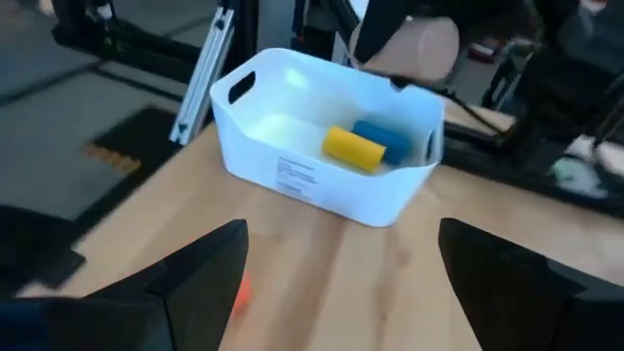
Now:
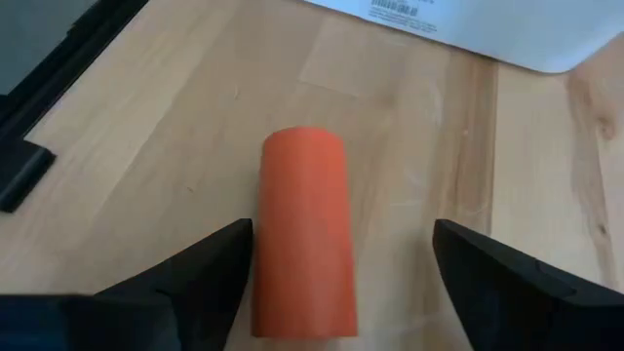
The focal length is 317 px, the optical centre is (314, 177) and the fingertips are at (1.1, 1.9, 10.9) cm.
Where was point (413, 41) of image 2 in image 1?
[301, 205]
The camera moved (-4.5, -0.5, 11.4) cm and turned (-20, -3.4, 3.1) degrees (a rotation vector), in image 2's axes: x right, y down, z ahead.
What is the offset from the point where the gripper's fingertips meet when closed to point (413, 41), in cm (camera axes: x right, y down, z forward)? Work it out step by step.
In image 1: (301, 205)
Lens distortion: small
With the camera's turn undone = (301, 205) rotated by (20, 3.4, -3.1) degrees = (318, 93)
Shift in x = 318 - 413 = -95 px
Pixels from centre = 318 - 314 = 4 px
Depth = (focal length * move right - pixels from centre * move ahead) / shift = (317 * (-4.5) - 4 * 11.4) / (-95) = (-1426.5 - 45.6) / (-95) = -1472.1 / (-95) = 15.5 cm
Right of the camera = (x - centre x) * depth / focal length = (413 - 314) * 15.5 / 317 = 4.8 cm
Down from the camera = (y - centre y) * depth / focal length = (41 - 177) * 15.5 / 317 = -6.6 cm
Offset = (right, down, depth) - fingertips = (4.8, -6.6, 15.5) - (1.1, 1.9, 10.9) = (3.7, -8.5, 4.6) cm
Would closing now pinch that exact spot? no
